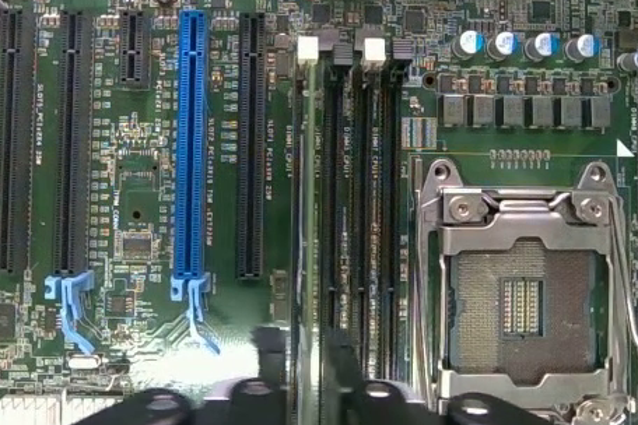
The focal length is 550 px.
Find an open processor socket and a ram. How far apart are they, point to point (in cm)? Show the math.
Open processor socket: pixel (526, 288), depth ≈ 19.3 cm
Ram: pixel (309, 179), depth ≈ 19.3 cm
Gap in the image plane ≈ 8.6 cm
Depth gap = 19.3 − 19.3 = 0.0 cm
Distance = √(gap in the image plane² + depth gap²) = √(8.6² + 0.0²) = 8.6 cm
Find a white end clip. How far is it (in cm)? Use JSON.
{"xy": [309, 49], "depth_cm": 17.9}
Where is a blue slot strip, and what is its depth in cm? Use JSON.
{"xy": [190, 157], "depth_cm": 19.0}
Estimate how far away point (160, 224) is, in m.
0.19
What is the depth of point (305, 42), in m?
0.18
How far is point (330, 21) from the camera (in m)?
0.20
